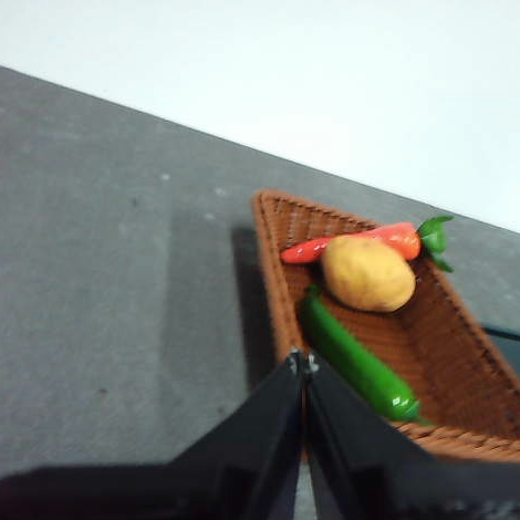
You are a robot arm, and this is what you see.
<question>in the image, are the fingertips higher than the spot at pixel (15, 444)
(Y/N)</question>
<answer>Y</answer>
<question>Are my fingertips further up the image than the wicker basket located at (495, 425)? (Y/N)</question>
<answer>Y</answer>
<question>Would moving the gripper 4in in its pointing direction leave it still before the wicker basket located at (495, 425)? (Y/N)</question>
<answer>Y</answer>
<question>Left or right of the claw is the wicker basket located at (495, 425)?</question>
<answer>right</answer>
